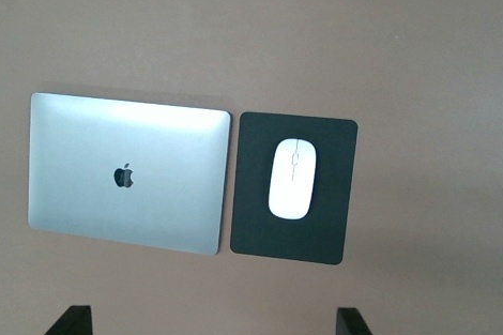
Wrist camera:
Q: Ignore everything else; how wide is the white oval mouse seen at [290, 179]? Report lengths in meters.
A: 0.061 m
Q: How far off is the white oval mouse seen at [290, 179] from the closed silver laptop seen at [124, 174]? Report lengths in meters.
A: 0.243 m
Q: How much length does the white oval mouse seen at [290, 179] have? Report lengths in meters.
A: 0.114 m
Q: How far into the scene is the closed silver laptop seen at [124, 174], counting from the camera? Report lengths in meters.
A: 0.613 m
